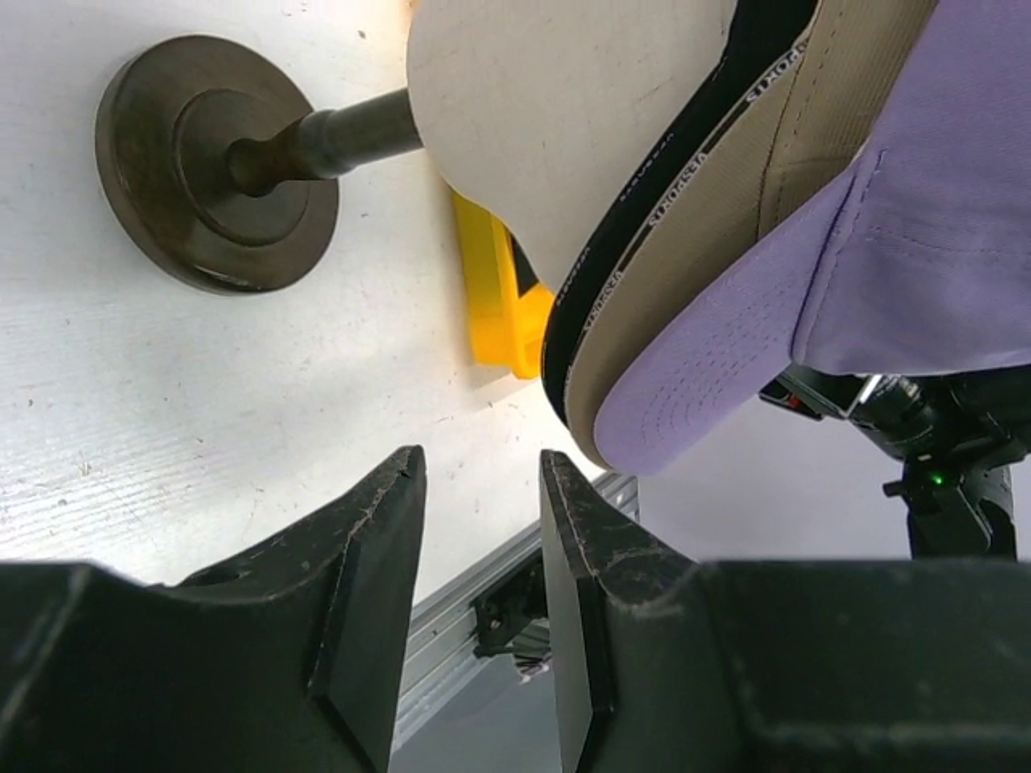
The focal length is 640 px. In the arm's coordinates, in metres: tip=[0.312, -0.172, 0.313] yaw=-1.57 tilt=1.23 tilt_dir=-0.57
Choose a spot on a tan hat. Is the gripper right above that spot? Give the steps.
Tan hat: at (757, 208)
Going straight down, the gripper lands at: (1, 437)
Gap right in the picture ≈ 0.042 m
Gap up in the picture ≈ 0.063 m
Picture right, in the arm's axes = (cos(yaw), sin(yaw)) = (cos(-1.57), sin(-1.57)) = (0.001, -1.000)
Picture up, in the arm's axes = (-sin(yaw), cos(yaw)) = (1.000, 0.001)
Move = gap right × picture right + gap up × picture up = 0.042 × (0.001, -1.000) + 0.063 × (1.000, 0.001) = (0.063, -0.042) m
Goal = tip + move = (0.312, -0.172) + (0.063, -0.042) = (0.375, -0.214) m
Distance to move = √(0.063² + (-0.042)²) = 0.076 m
Lined up (within 0.02 m)? 0.076 ≥ 0.02, so no
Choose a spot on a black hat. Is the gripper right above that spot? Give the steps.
Black hat: at (619, 239)
Going straight down, the gripper lands at: (1, 437)
Gap right in the picture ≈ 0.039 m
Gap up in the picture ≈ 0.060 m
Picture right, in the arm's axes = (cos(yaw), sin(yaw)) = (cos(-1.57), sin(-1.57)) = (0.001, -1.000)
Picture up, in the arm's axes = (-sin(yaw), cos(yaw)) = (1.000, 0.001)
Move = gap right × picture right + gap up × picture up = 0.039 × (0.001, -1.000) + 0.060 × (1.000, 0.001) = (0.060, -0.039) m
Goal = tip + move = (0.312, -0.172) + (0.060, -0.039) = (0.372, -0.211) m
Distance to move = √(0.060² + (-0.039)²) = 0.072 m
Lined up (within 0.02 m)? 0.072 ≥ 0.02, so no
